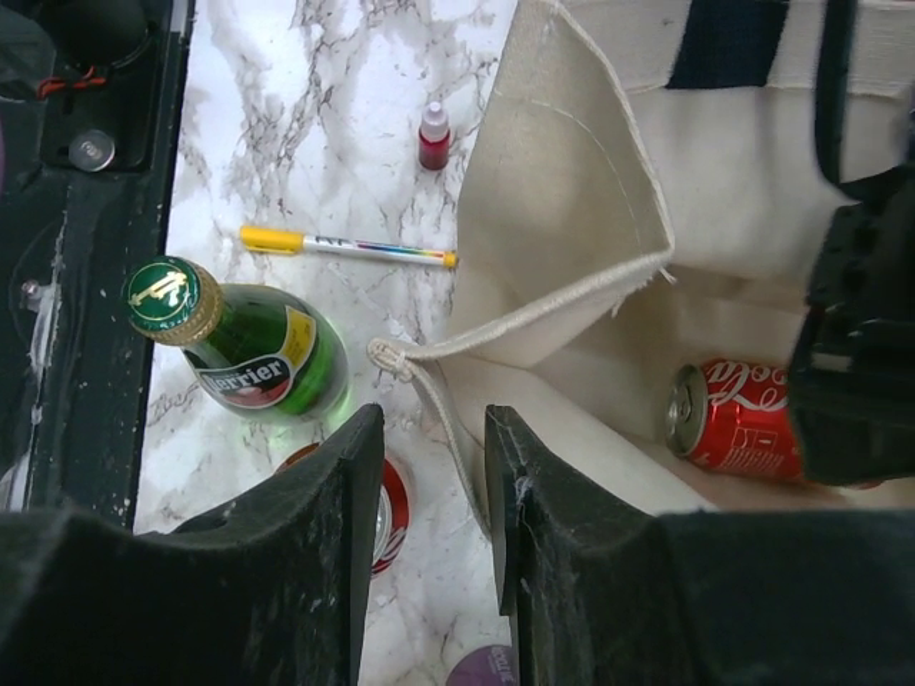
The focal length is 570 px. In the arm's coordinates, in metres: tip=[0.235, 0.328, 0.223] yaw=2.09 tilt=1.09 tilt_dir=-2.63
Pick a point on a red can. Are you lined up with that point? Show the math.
Red can: pixel (729, 425)
Going straight down, the gripper lands at: (433, 445)
Offset right in the image ≈ 0.157 m
Offset up in the image ≈ 0.007 m
Image right, in the arm's axes = (cos(yaw), sin(yaw)) = (cos(2.09), sin(2.09)) = (-0.496, 0.868)
Image up, in the arm's axes = (-sin(yaw), cos(yaw)) = (-0.868, -0.496)
Move = offset right × image right + offset up × image up = 0.157 × (-0.496, 0.868) + 0.007 × (-0.868, -0.496) = (-0.084, 0.133) m
Target = tip + move = (0.235, 0.328) + (-0.084, 0.133) = (0.151, 0.461) m
Length of the move = √((-0.084)² + 0.133²) = 0.157 m
Lined up (within 0.02 m)? 0.157 ≥ 0.02, so no
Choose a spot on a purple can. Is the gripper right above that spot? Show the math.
Purple can: pixel (488, 665)
Going straight down, the gripper lands at: (433, 445)
Offset right in the image ≈ 0.030 m
Offset up in the image ≈ -0.119 m
Image right, in the arm's axes = (cos(yaw), sin(yaw)) = (cos(2.09), sin(2.09)) = (-0.496, 0.868)
Image up, in the arm's axes = (-sin(yaw), cos(yaw)) = (-0.868, -0.496)
Move = offset right × image right + offset up × image up = 0.030 × (-0.496, 0.868) + (-0.119) × (-0.868, -0.496) = (0.088, 0.085) m
Target = tip + move = (0.235, 0.328) + (0.088, 0.085) = (0.323, 0.413) m
Length of the move = √(0.088² + 0.085²) = 0.122 m
Lined up (within 0.02 m)? 0.122 ≥ 0.02, so no
